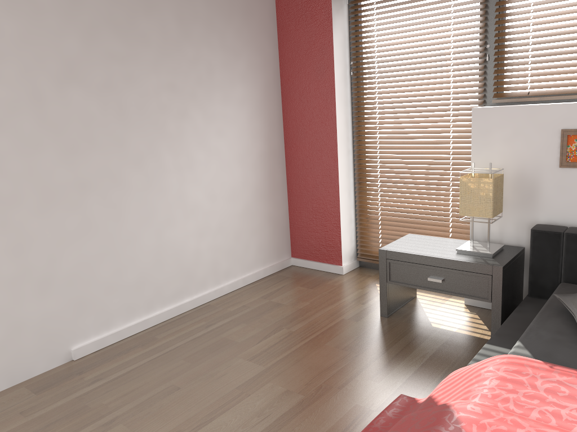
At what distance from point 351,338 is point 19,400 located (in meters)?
1.67

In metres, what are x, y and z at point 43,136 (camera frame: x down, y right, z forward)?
(-0.40, -1.22, 2.49)

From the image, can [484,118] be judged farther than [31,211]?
Yes

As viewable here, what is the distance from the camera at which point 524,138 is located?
2721mm

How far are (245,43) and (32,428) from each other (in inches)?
105

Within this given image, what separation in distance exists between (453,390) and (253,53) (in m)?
2.68

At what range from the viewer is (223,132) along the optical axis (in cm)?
342

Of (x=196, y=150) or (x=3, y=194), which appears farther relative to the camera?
(x=196, y=150)

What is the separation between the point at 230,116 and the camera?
3.45 metres

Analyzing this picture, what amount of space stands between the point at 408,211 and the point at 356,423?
1.87 metres

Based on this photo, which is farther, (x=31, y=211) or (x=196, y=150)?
(x=196, y=150)

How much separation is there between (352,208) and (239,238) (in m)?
0.90

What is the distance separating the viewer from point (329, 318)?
3.03 m

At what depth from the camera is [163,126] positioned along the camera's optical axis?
3035 mm

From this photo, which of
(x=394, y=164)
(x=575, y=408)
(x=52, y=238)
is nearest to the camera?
(x=575, y=408)

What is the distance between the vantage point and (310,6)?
3.52 metres

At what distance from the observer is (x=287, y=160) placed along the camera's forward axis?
3.94 metres

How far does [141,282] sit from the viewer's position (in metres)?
3.01

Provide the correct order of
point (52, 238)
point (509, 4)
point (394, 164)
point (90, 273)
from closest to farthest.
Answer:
point (52, 238)
point (90, 273)
point (509, 4)
point (394, 164)

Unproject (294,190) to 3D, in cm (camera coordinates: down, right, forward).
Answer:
(-20, 5, 395)

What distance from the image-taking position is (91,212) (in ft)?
8.93

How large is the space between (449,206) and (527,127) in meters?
0.80

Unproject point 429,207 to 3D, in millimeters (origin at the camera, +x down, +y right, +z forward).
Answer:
(-61, 978, 3462)
